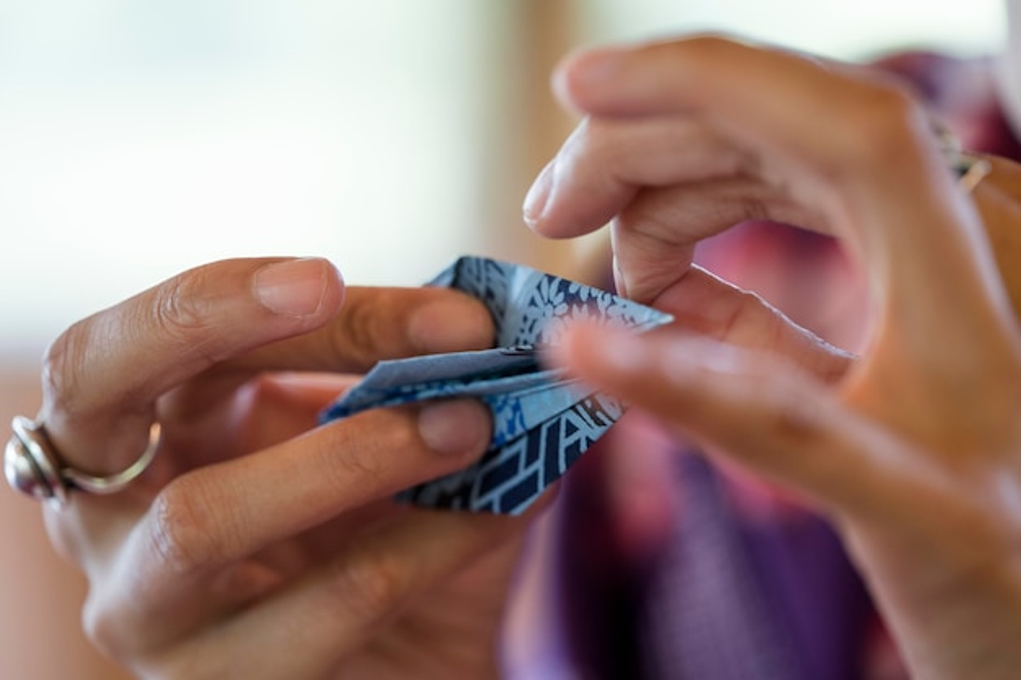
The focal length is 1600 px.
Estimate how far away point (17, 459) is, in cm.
29.6
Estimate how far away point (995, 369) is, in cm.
20.6
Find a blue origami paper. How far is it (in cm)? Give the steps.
Location: (508, 384)
Edges: (413, 501), (586, 286)
Span in the image = sqrt((586 - 413)**2 + (501 - 286)**2) = 276 px
True span ~ 4.7 cm
Depth = focal length * true span / span in the image = 1600 * 4.7 / 276 = 27.2 cm
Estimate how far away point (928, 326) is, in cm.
20.5
